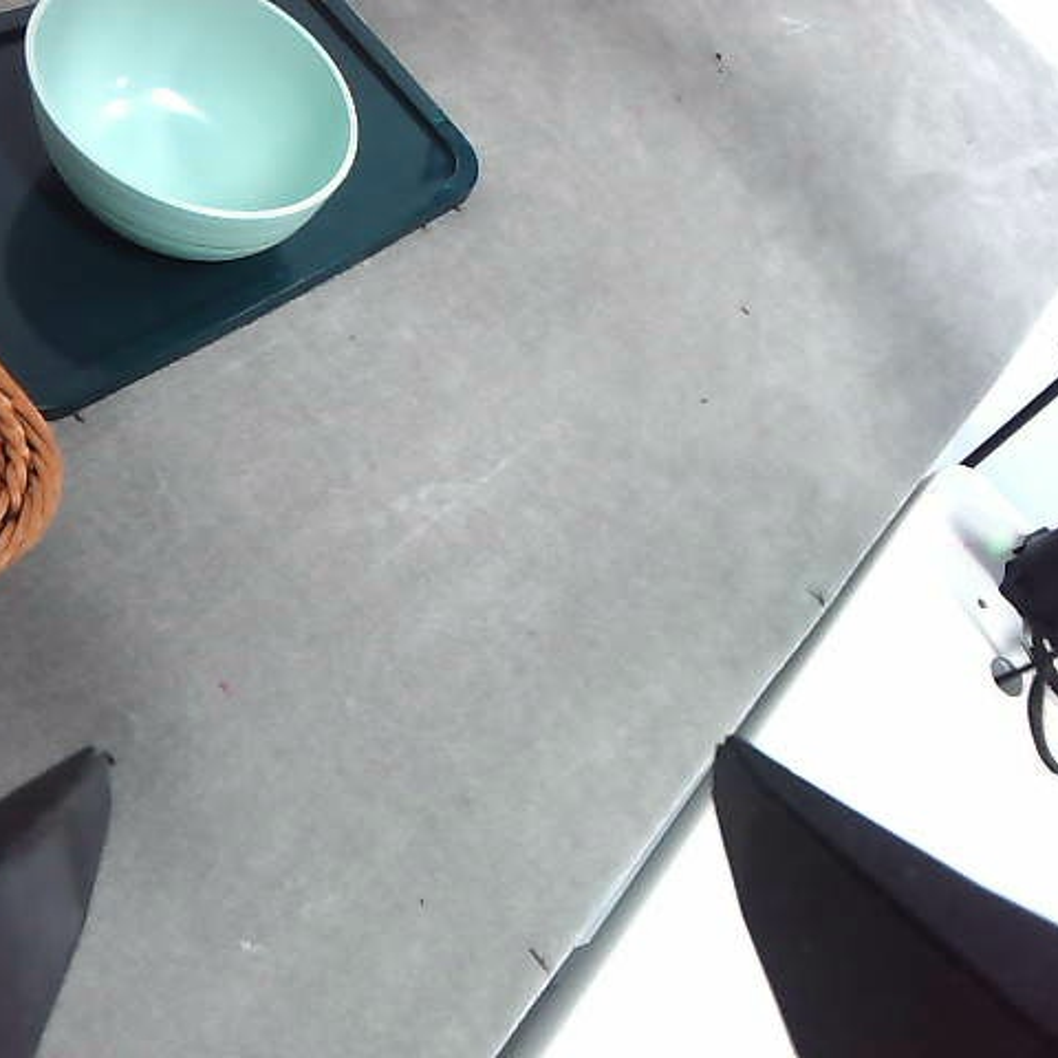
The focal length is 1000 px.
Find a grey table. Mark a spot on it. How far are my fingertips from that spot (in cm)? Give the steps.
Where the fingertips would meet: pixel (423, 770), depth ≈ 12.3 cm
Grey table: pixel (422, 554), depth ≈ 39.1 cm
Forward = object depth - fingertip depth = 39.1 - 12.3 = 26.8 cm
Right of the fingertips ≈ 0.2 cm
Down from the fingertips ≈ -2.0 cm
Total distance = √(forward² + right² + down²) = √(26.8² + 0.2² + (-2.0)²) = 26.9 cm
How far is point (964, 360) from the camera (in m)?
0.588
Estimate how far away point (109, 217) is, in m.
0.371
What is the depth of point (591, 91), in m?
0.560
